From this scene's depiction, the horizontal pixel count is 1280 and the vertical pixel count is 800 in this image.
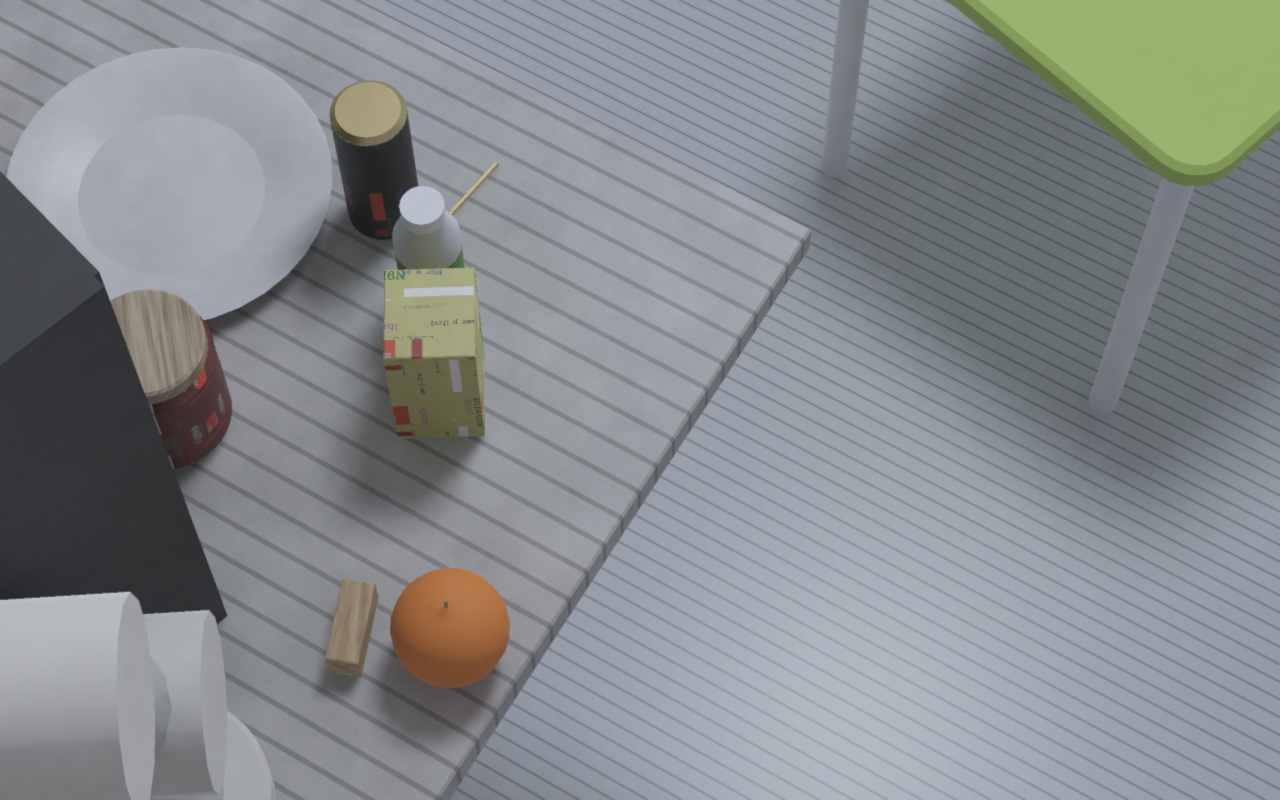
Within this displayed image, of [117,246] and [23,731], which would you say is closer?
[23,731]

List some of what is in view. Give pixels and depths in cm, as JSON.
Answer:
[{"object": "block", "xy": [351, 628], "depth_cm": 171.8}]

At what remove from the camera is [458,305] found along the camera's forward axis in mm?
1721

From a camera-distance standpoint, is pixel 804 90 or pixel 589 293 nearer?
pixel 589 293

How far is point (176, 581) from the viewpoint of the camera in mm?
1654

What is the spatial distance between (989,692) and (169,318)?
103.8 cm

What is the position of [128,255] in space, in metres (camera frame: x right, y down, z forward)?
(-0.368, -0.104, 1.872)

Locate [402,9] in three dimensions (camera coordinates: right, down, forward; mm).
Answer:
(-258, -425, 2831)

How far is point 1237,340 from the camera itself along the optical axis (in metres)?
2.64

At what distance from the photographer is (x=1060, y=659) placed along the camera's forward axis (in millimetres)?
2486

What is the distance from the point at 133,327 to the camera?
67.87 inches

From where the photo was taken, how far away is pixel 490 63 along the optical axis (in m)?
2.80

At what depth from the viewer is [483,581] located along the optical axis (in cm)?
169.8

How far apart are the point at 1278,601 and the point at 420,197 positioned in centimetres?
113.0

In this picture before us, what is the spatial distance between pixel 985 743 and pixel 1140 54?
661 mm

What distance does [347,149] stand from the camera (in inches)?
69.96

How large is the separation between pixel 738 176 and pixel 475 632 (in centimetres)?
114.8

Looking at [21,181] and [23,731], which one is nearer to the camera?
[23,731]
